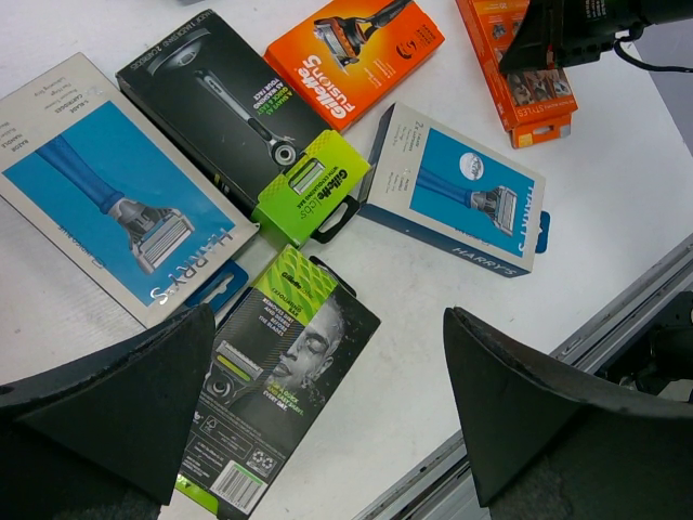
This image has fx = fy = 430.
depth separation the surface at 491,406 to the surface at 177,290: 8 inches
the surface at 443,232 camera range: 16 inches
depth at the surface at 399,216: 15 inches
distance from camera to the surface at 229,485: 11 inches
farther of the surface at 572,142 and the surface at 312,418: The surface at 572,142
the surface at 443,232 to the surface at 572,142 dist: 10 inches
